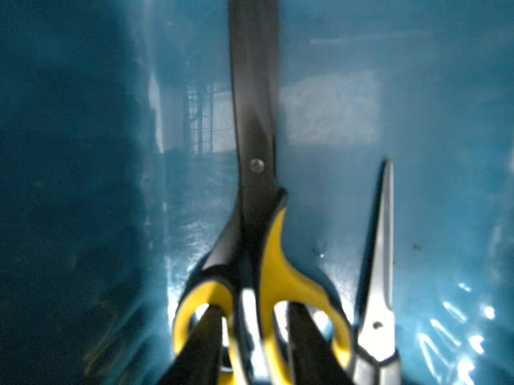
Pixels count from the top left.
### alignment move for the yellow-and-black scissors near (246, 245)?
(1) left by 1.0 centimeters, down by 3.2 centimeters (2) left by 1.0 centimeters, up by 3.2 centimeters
2

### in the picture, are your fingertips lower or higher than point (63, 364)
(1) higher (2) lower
1

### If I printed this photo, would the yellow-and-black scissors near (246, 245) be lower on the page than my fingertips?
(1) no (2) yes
1

